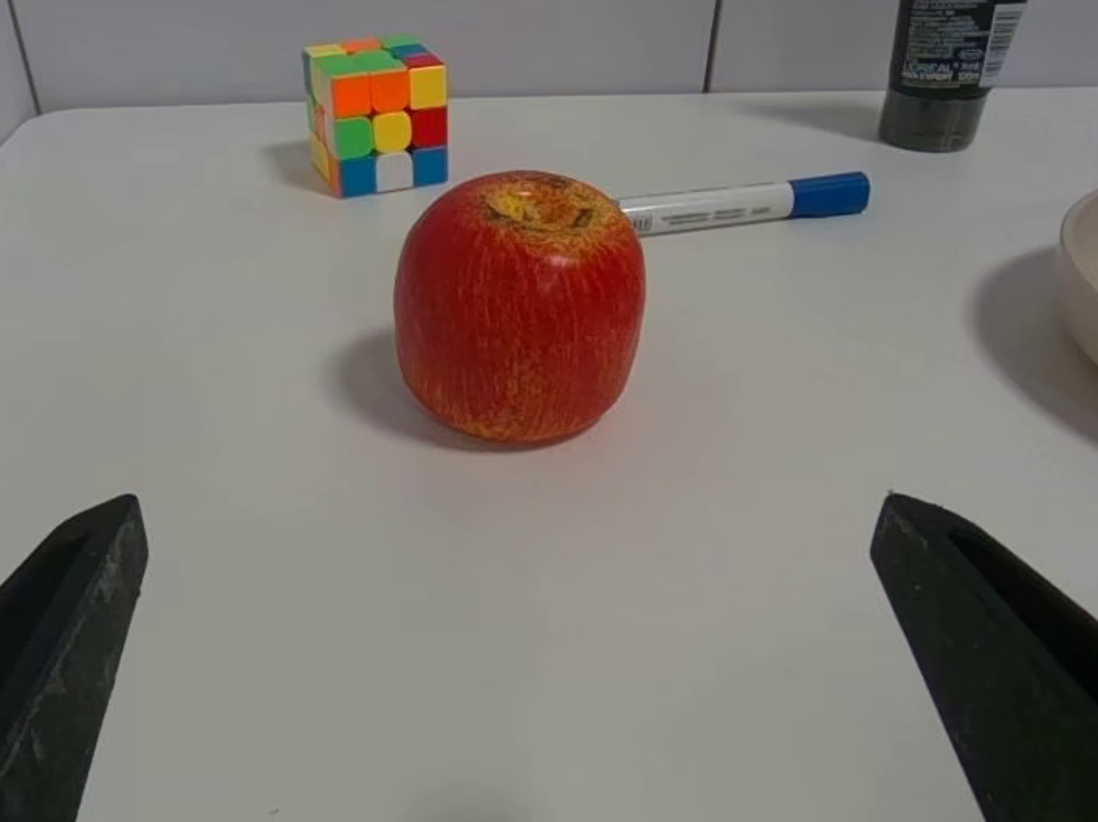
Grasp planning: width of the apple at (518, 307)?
7.8 centimetres.
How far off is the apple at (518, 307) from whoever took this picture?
29.2 centimetres.
